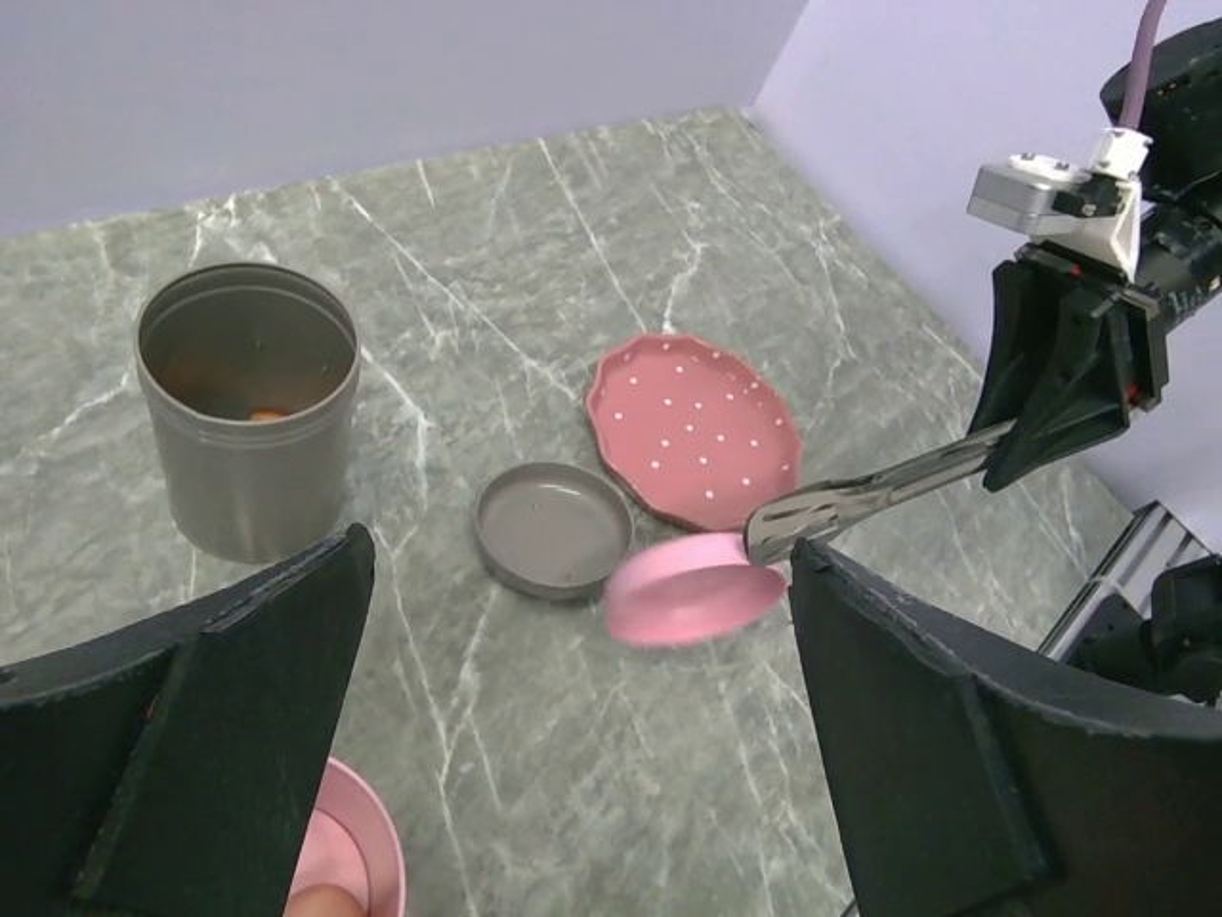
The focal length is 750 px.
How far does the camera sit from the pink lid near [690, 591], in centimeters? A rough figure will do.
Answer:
45 cm, roughly.
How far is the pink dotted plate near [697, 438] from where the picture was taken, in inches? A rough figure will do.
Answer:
About 25 in from the camera.
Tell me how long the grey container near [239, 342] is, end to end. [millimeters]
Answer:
Around 180 mm long.
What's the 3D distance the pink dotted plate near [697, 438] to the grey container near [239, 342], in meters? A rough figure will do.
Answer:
Close to 0.36 m.
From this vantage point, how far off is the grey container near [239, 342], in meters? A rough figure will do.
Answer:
0.43 m from the camera.
